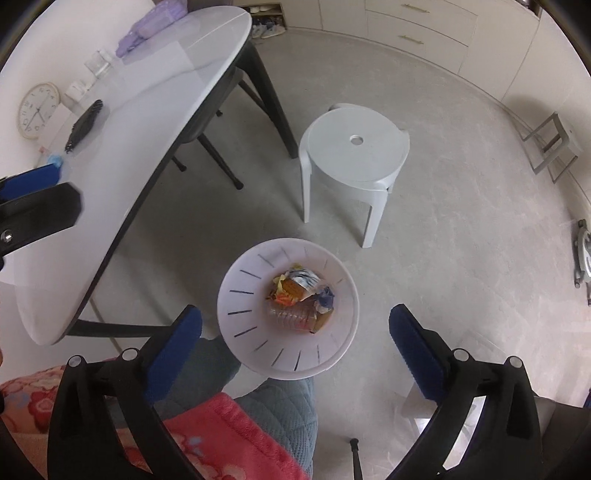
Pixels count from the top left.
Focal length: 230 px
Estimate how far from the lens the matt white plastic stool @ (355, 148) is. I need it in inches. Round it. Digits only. 21
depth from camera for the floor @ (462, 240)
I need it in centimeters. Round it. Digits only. 83
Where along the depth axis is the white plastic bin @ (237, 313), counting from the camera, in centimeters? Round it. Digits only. 44
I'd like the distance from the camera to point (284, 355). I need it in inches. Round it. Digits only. 17
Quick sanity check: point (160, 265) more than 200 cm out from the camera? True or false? false
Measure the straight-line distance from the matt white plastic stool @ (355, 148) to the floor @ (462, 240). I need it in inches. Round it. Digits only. 28
